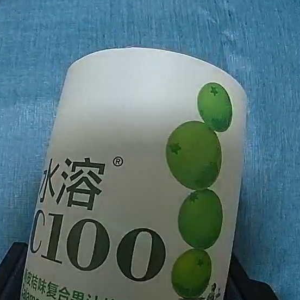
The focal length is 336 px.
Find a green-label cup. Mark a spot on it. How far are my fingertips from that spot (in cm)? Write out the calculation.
Where the fingertips would meet: pixel (123, 252), depth ≈ 13.1 cm
Green-label cup: pixel (134, 222), depth ≈ 7.3 cm
Ahead = object depth − fingertip depth = 7.3 − 13.1 = -5.8 cm
Right of the fingertips ≈ 0.3 cm
Down from the fingertips ≈ -2.2 cm
Total distance = √(ahead² + right² + down²) = √((-5.8)² + 0.3² + (-2.2)²) = 6.2 cm
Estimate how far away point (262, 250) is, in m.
0.143
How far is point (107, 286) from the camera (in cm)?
7.1
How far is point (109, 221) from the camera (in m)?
0.074
